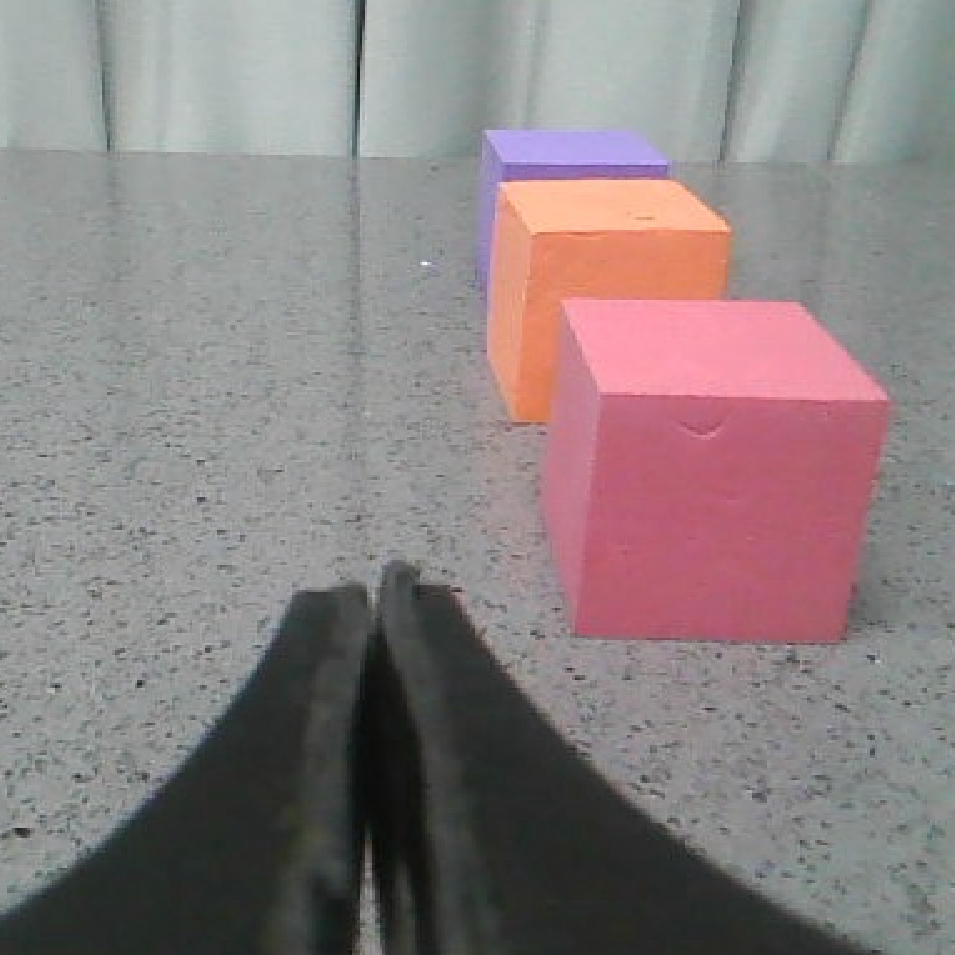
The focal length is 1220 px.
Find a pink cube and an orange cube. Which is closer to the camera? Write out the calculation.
Pink cube: at (713, 446), depth ~ 25.3 cm
Orange cube: at (608, 238), depth ~ 35.4 cm
Depths: 25.3 < 35.4
Answer: pink cube
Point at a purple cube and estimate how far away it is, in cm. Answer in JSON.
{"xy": [513, 153], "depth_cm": 45.6}
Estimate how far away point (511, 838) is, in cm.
7.4
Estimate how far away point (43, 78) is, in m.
0.696
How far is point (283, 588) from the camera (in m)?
0.288
